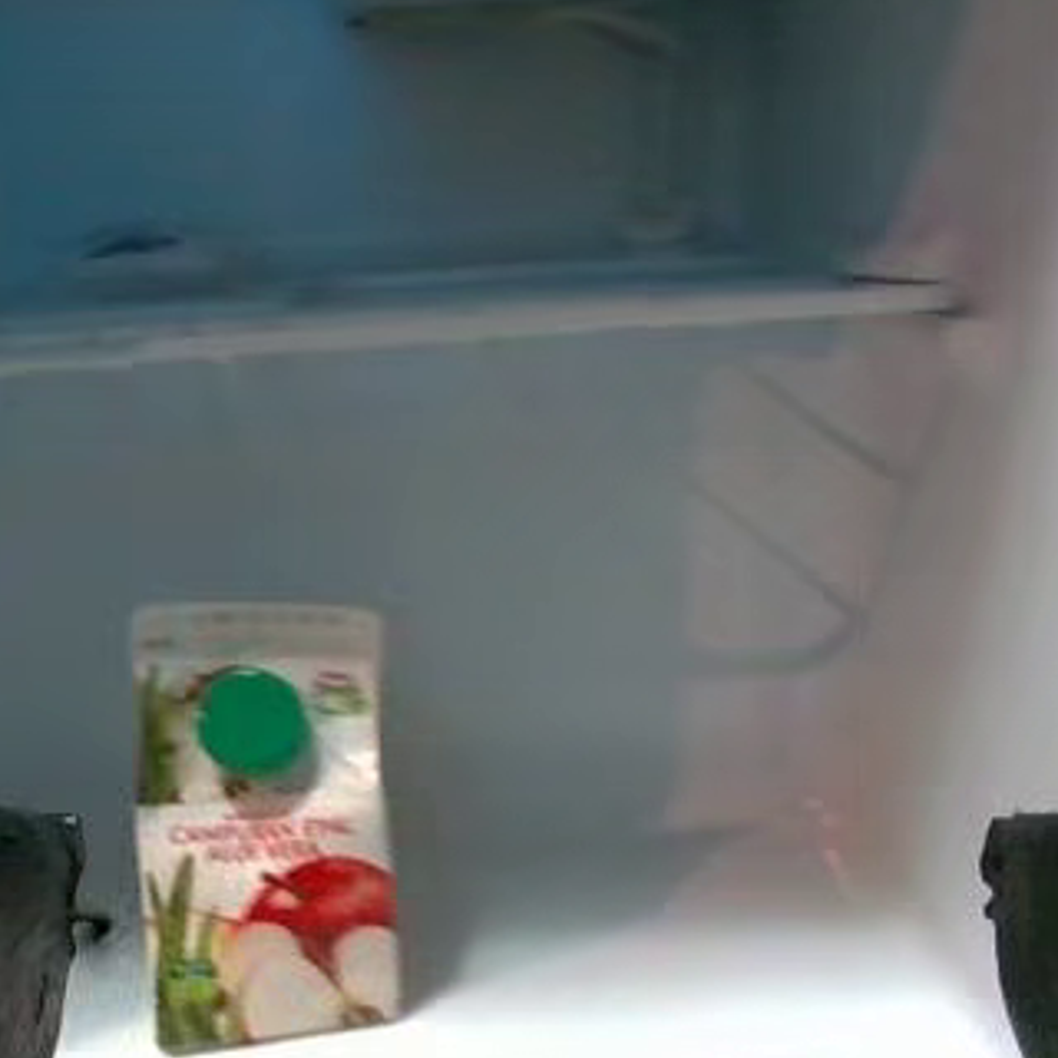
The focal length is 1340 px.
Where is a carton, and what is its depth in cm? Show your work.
Position in the image: (256, 821)
Edges: (250, 603), (276, 1039)
Size in pixels = √((276 − 250)² + (1039 − 603)²) = 437 px
Real size ≈ 12.0 cm
Distance = focal length × real size / size in pixels = 1340 × 12.0 / 437 = 36.8 cm
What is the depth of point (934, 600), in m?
0.364
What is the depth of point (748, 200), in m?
0.503
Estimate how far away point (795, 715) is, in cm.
45.5
